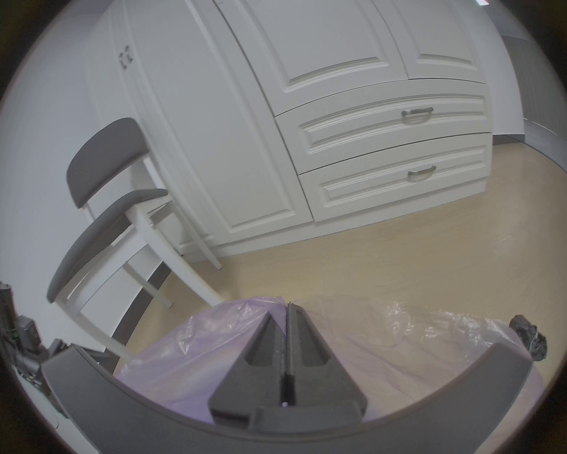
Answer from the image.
### Which sits closer to the camera, point (288, 243) or point (261, 133), in this frame?
point (261, 133)

### From this vantage point, how far off is point (148, 209) in centimeters?
around 24.6 centimeters

### So how much further back is point (289, 264) than point (283, 97), then in centimeters?
around 22.1 centimeters

### What distance is point (313, 216) from the camera at in centimeters?
around 53.3 centimeters

### From this vantage point, how far off is point (388, 242) in centimeters?
around 43.7 centimeters

### Point (283, 97) and point (148, 209): distance in centimeters?
around 41.7 centimeters

